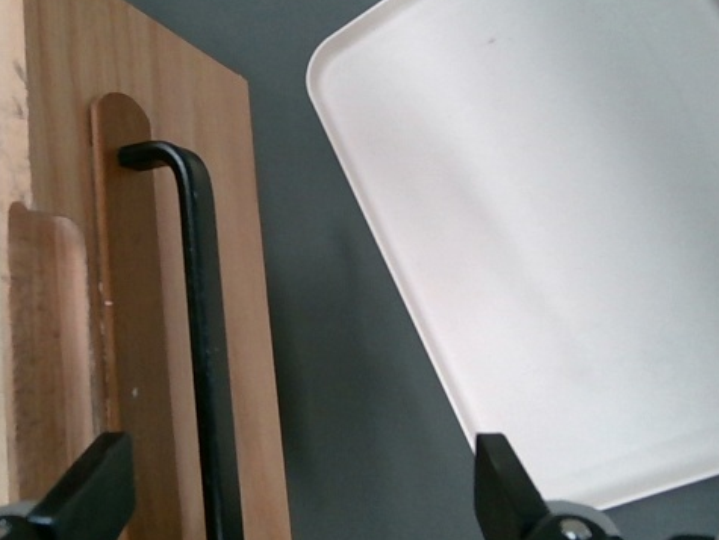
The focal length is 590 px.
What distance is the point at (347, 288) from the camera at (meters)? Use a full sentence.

The point at (347, 288) appears at a camera distance of 0.463 m.

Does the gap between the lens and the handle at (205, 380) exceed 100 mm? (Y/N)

Y.

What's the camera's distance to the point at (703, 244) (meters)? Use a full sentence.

The point at (703, 244) has a depth from the camera of 0.380 m.

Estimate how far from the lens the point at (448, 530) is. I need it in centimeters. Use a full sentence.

The point at (448, 530) lies at roughly 43.7 cm from the camera.

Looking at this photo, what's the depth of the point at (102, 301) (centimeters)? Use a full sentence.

The point at (102, 301) has a depth from the camera of 17.1 cm.

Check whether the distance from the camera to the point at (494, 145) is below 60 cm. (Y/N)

Y.

